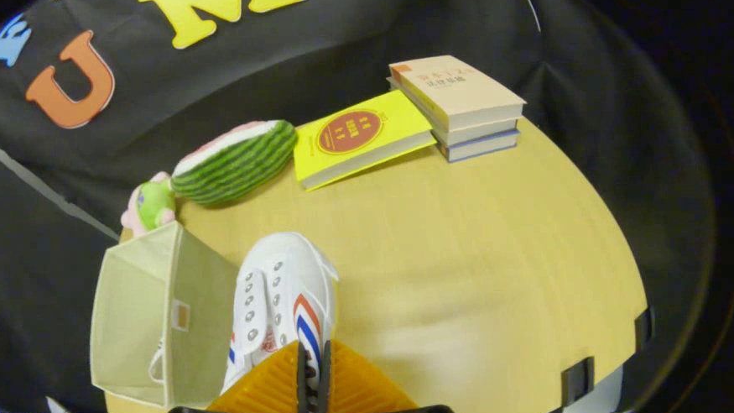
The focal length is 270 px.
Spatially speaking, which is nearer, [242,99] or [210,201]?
[210,201]

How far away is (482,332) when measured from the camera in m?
0.292

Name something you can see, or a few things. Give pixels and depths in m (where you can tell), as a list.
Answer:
- white shoe [282, 299]
- storage box [151, 323]: 0.329 m
- desk [481, 281]: 0.344 m
- watermelon-slice toy [235, 160]: 0.456 m
- yellow book [359, 139]: 0.505 m

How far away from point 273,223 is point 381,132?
28.6 cm

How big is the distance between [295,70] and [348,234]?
496 millimetres

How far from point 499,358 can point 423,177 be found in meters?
0.368

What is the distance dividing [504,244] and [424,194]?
0.172 metres

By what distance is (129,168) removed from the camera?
0.597 meters

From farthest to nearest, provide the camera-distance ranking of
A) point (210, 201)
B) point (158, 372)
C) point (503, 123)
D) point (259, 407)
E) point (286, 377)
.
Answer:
1. point (210, 201)
2. point (503, 123)
3. point (158, 372)
4. point (286, 377)
5. point (259, 407)

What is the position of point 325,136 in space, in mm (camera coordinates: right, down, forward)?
(-82, -170, 547)

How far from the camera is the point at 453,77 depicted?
49.1 centimetres

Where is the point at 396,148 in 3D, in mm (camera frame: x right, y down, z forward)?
(57, -121, 487)

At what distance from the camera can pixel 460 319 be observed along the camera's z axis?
31.3 centimetres

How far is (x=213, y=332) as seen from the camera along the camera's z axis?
0.273 metres

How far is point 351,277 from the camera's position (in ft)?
1.270

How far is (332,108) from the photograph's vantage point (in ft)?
2.325

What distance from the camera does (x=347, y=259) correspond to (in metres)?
0.409

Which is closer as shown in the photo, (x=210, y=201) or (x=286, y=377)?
(x=286, y=377)
